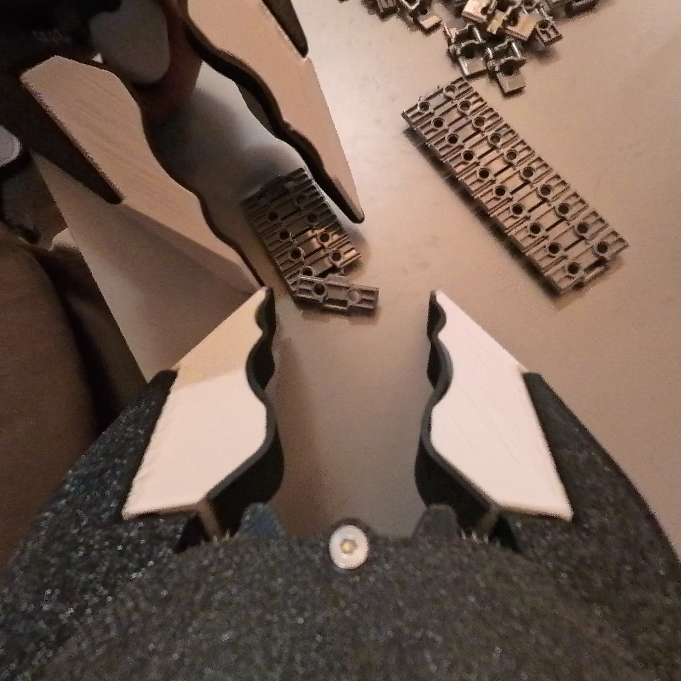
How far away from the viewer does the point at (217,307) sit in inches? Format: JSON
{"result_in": 7.0}
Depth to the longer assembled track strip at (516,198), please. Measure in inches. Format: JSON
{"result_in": 6.1}
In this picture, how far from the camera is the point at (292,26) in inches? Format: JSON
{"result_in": 4.7}
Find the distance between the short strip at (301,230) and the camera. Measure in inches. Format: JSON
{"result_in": 6.7}
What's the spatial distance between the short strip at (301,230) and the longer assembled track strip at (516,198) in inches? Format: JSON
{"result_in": 4.1}
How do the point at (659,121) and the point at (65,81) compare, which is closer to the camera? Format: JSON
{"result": "point at (65,81)"}
